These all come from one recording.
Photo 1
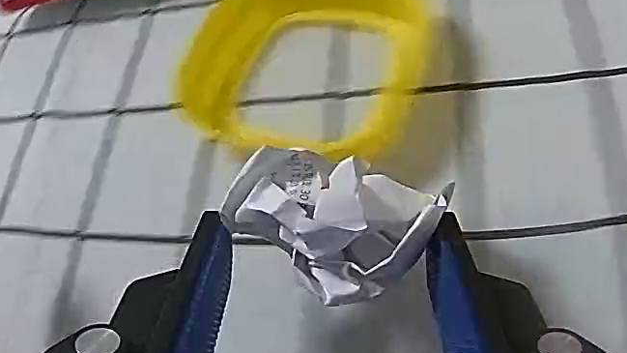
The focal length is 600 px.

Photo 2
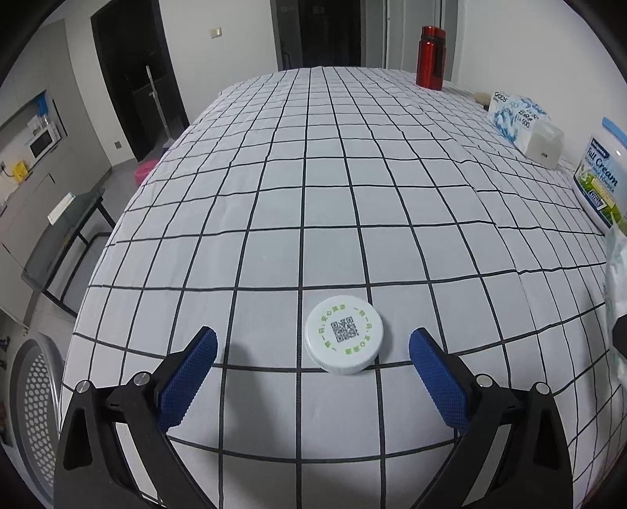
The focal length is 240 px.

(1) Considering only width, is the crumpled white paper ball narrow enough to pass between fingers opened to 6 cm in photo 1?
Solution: yes
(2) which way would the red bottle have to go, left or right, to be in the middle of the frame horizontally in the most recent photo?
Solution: left
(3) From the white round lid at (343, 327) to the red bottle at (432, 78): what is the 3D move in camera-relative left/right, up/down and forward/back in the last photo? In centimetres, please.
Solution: right 28.4 / up 49.5 / forward 30.9
